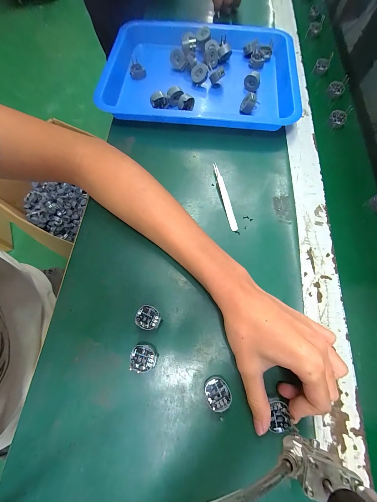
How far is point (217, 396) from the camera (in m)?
0.203
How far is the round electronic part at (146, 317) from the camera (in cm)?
23.4
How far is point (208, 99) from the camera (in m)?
0.352
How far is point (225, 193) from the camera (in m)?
0.289
